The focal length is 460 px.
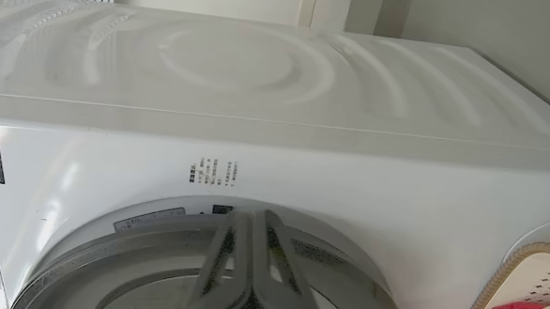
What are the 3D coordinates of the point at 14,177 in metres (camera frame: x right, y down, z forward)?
(-0.266, 0.022, 0.451)

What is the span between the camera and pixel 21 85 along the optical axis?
496mm

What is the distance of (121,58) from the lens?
0.606 meters

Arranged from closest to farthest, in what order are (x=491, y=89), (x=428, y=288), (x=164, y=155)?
(x=164, y=155)
(x=428, y=288)
(x=491, y=89)

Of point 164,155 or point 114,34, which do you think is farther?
point 114,34

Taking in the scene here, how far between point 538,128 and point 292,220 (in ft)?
1.101

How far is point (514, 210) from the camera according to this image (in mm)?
522

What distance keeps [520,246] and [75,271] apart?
49.4 centimetres

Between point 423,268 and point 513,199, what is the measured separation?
124mm

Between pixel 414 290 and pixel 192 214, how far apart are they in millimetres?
291

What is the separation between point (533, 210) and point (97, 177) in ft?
1.534

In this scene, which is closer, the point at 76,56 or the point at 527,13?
the point at 76,56

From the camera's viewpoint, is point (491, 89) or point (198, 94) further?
point (491, 89)

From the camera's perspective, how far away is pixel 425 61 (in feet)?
2.568

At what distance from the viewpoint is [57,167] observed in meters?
0.447

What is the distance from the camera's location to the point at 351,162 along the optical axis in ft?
1.538

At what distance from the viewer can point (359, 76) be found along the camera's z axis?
0.672m

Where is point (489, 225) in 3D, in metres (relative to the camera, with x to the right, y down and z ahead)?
(0.236, 0.079, 0.529)

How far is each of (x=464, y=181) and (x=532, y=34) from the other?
39.9cm

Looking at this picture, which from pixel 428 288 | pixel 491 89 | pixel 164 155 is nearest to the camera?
pixel 164 155

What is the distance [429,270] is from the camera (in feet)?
1.825

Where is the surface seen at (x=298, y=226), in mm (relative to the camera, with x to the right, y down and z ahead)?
(24, 75, 483)

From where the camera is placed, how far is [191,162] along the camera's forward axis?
1.484 feet
